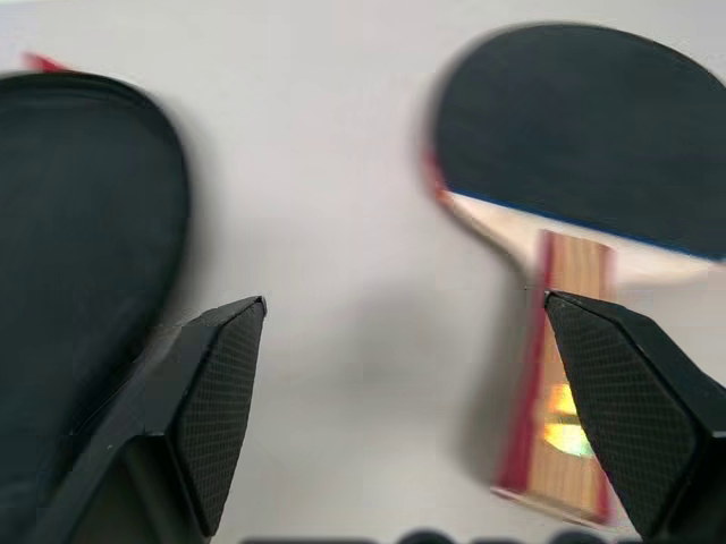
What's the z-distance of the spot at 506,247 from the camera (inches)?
7.9
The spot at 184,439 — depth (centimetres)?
6.2
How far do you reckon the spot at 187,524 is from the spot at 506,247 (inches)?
6.7
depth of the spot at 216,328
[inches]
3.1
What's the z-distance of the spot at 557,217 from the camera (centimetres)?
20.1
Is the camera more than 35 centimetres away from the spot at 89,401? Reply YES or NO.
NO
